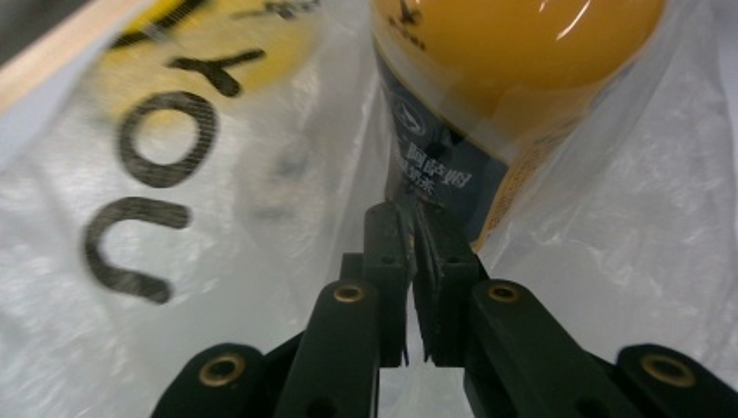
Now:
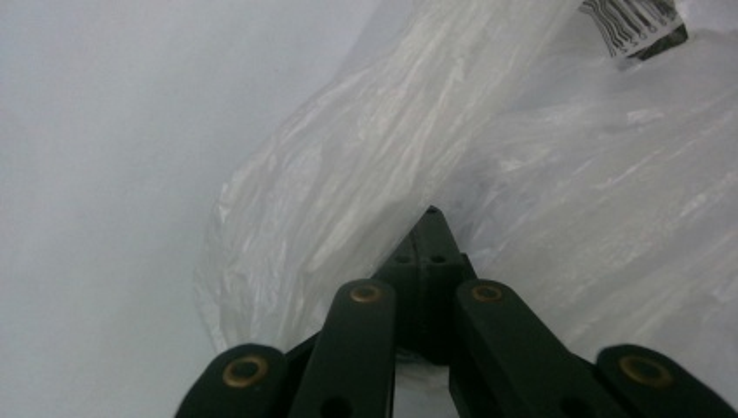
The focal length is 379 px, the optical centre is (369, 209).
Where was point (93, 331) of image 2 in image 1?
out of view
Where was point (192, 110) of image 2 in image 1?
[19, 356]
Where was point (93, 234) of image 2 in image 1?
out of view
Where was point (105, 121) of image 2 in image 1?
out of view
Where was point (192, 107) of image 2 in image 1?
[19, 353]
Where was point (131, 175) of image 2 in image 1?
out of view
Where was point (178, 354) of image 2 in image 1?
out of view
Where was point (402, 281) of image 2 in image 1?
on the gripper
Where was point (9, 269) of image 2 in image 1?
out of view
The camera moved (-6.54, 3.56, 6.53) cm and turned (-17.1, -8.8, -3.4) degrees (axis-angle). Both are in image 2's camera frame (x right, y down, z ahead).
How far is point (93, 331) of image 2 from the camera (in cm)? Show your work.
In image 1: out of view, so can't triangulate
Depth ≈ 12.4 cm
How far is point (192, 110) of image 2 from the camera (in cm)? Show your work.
In image 1: (19, 356)
Lens distortion: small
Corrected for the turn = (19, 356) rotated by (17.1, 8.8, 3.4) degrees = (125, 211)
Disparity in y = 211 - 110 = 101 px
Pixels from centre = 211 - 209 = 2 px
Depth = (focal length × move down - pixels from centre × move ahead) / disparity = (379 × 3.56 - 2 × 6.53) / 101 = (1349.24 - 13.06) / 101 = 1336.18 / 101 = 13.2 cm
